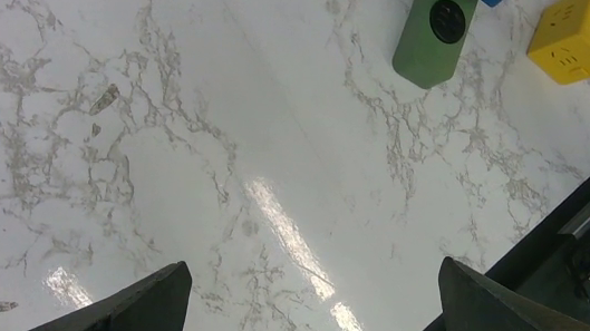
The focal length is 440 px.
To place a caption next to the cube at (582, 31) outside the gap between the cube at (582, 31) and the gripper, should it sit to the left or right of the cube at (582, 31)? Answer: right
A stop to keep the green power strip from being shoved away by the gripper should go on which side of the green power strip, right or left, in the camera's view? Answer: right
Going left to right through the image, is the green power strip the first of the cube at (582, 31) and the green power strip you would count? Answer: yes
